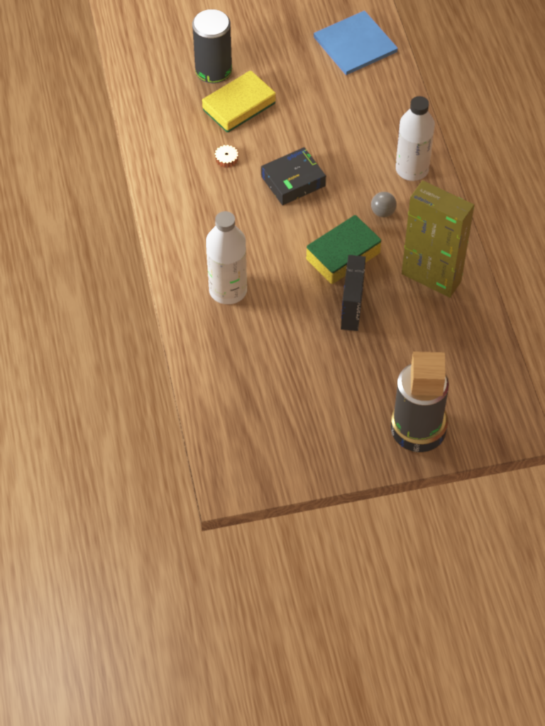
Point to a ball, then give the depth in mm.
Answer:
[384, 204], 2569 mm

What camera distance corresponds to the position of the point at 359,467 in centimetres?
234.7

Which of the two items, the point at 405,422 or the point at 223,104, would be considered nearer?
the point at 405,422

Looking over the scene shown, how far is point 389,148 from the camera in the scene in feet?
8.806

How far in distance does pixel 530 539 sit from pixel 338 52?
111.6 centimetres

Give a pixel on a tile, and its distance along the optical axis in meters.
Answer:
(355, 42), 2.805 meters

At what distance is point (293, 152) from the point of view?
264.1 cm

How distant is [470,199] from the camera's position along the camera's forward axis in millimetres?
3739

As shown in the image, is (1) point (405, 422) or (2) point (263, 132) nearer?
(1) point (405, 422)

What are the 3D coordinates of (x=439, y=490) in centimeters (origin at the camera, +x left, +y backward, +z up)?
(-35.5, -331.5, -27.1)

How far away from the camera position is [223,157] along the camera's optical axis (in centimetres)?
265.5

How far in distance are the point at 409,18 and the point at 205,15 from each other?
4.875 feet

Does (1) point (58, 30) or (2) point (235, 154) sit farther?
(1) point (58, 30)

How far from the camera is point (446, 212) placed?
2.354m

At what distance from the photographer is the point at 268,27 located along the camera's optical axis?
9.317 feet

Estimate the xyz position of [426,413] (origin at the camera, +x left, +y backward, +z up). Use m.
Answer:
(-0.224, -2.262, -0.074)

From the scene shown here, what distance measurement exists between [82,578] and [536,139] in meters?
1.572

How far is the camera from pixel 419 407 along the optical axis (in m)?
2.248

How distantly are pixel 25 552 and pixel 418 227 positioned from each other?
1.258 m
